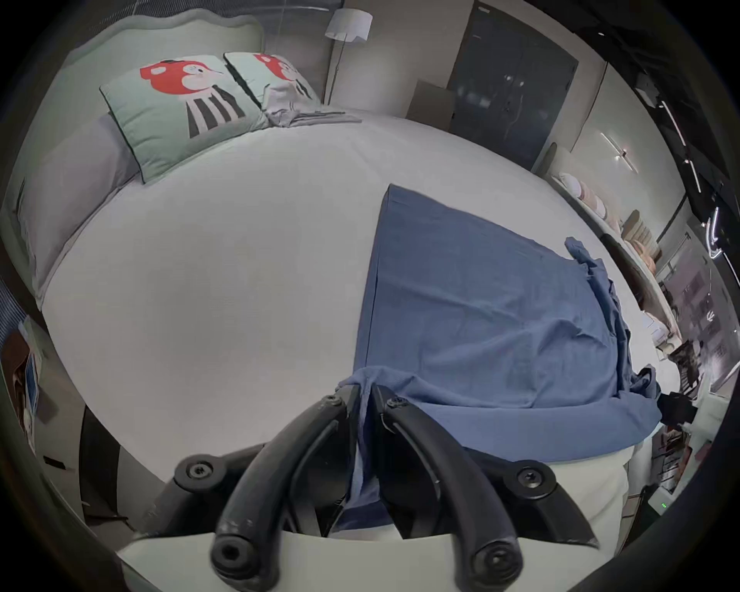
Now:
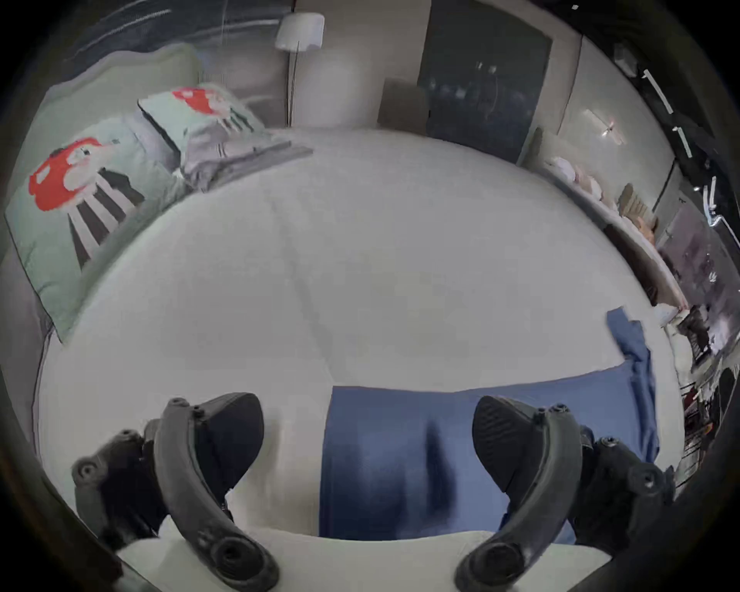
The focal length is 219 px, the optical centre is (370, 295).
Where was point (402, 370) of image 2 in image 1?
[422, 191]
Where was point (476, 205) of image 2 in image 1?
[473, 166]
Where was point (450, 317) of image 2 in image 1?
[447, 188]
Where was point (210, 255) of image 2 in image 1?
[308, 146]
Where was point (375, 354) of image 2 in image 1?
[408, 184]
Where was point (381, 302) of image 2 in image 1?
[411, 174]
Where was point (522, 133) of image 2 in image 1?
[538, 146]
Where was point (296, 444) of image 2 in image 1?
[369, 196]
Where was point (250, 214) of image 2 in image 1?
[329, 138]
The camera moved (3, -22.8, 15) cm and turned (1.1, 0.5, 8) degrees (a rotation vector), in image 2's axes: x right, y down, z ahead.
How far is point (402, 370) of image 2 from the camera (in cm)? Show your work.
Match in image 1: (422, 191)
Lens distortion: too large to triangulate
Estimated depth ~ 16.8 cm
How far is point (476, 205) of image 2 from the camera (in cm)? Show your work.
Match in image 1: (473, 166)
Lens distortion: too large to triangulate
Estimated depth ~ 39.0 cm
